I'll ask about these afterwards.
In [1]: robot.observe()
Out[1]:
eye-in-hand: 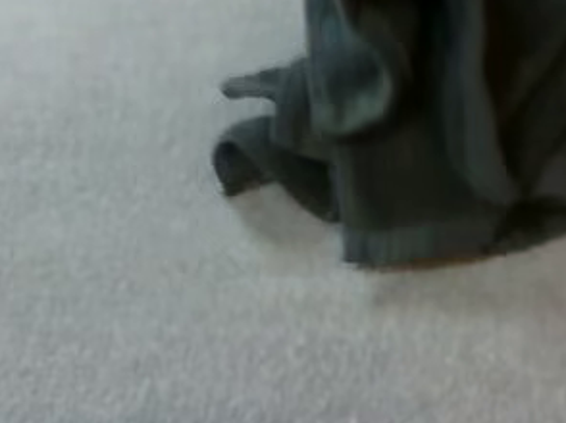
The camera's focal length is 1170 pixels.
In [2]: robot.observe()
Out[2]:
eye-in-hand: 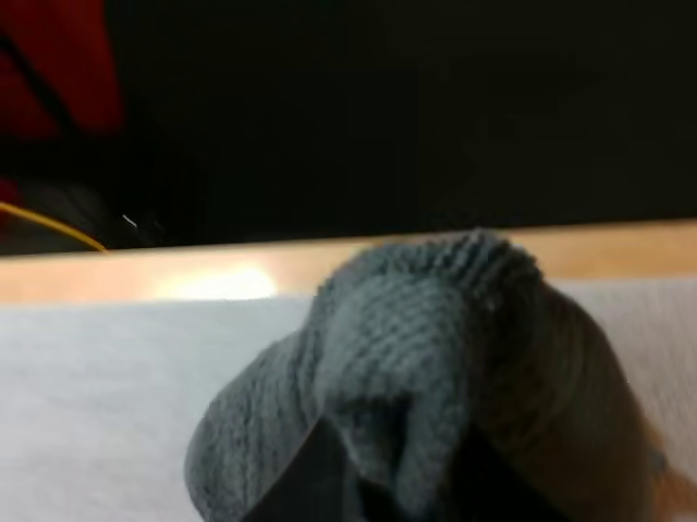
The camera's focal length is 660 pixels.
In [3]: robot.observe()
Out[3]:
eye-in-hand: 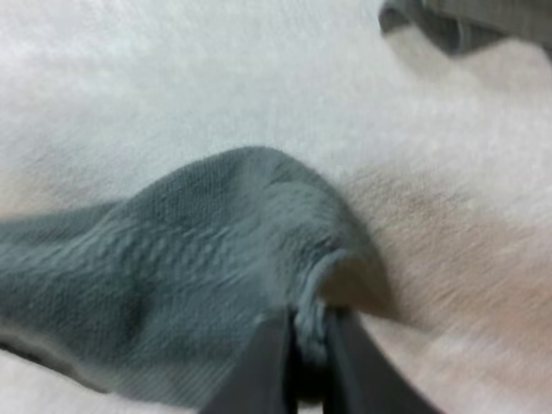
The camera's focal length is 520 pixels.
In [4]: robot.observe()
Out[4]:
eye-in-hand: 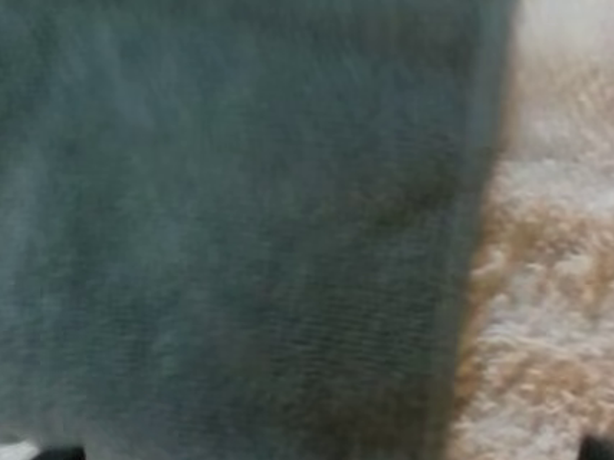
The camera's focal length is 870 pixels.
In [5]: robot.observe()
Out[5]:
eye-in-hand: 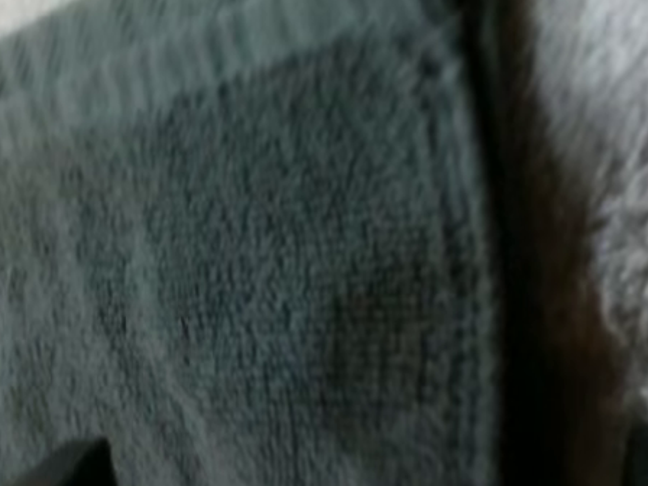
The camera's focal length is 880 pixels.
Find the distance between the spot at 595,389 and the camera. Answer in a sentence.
It's about 117 millimeters away.
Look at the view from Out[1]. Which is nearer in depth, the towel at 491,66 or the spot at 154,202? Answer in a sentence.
The towel at 491,66 sits closer.
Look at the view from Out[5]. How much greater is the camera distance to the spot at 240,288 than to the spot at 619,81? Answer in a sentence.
The gap is 33 millimeters.
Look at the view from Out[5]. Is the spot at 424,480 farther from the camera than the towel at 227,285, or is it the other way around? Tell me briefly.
Probably the towel at 227,285.
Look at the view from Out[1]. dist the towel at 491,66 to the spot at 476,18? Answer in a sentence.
It's about 33 millimeters.
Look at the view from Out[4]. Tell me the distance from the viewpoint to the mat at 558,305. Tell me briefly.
244 millimeters or so.
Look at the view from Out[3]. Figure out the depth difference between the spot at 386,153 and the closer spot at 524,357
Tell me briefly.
56 millimeters, approximately.
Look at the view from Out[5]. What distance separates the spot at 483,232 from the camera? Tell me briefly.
123 millimeters or so.
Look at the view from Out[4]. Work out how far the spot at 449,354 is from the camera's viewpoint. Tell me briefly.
About 247 millimeters.
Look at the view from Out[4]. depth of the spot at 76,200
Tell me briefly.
Around 262 millimeters.
